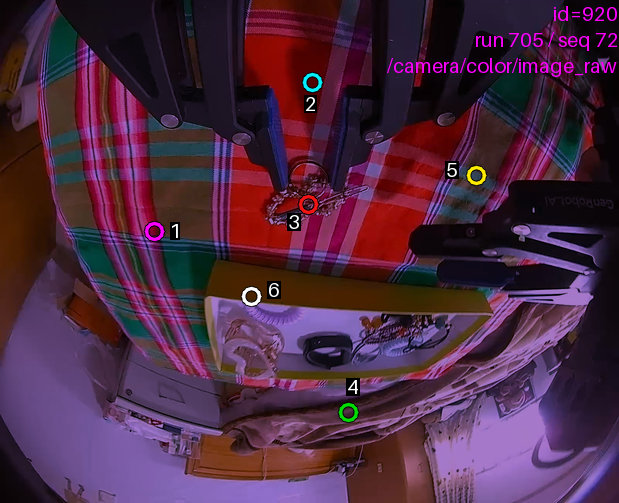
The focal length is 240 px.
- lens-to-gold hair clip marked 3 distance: 13.9 centimetres
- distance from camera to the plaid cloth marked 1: 14.3 centimetres
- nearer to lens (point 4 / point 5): Point 5
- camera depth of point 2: 9.6 centimetres
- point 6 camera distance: 14.6 centimetres
